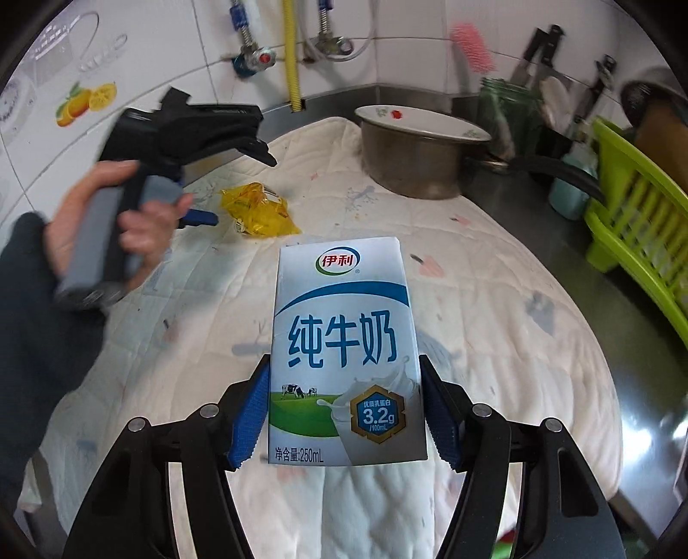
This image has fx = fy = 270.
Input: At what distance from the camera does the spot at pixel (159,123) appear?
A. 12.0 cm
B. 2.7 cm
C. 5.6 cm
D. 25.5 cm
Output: A. 12.0 cm
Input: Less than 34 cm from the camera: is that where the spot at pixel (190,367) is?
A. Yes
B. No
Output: A. Yes
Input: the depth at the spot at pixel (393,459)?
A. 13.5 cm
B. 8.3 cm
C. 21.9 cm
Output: B. 8.3 cm
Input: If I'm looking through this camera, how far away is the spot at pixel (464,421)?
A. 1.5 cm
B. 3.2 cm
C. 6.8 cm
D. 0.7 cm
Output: C. 6.8 cm
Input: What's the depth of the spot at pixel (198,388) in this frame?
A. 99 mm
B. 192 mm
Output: B. 192 mm
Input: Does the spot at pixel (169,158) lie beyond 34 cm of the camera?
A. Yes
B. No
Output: B. No
